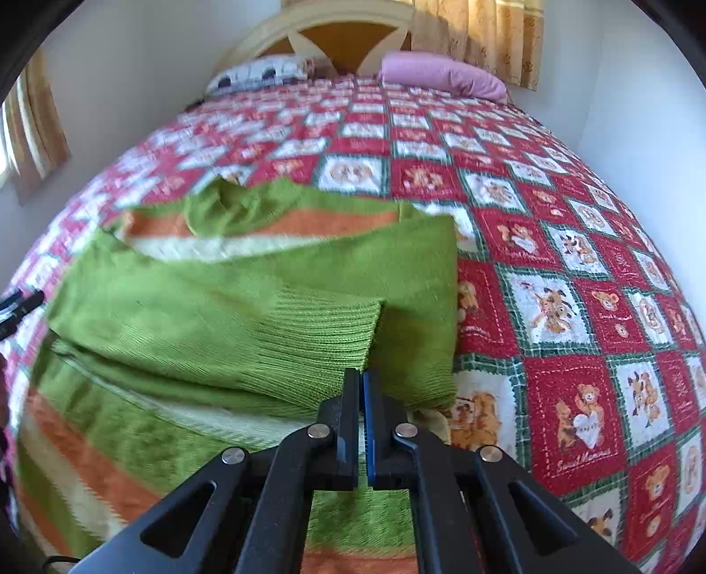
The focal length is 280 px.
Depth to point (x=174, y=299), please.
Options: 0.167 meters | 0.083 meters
0.167 meters

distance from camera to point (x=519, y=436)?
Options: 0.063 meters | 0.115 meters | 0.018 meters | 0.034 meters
0.115 meters

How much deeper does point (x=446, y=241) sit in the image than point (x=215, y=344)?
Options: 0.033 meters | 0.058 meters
0.058 meters

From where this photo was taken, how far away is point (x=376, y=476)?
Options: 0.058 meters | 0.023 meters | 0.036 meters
0.058 meters

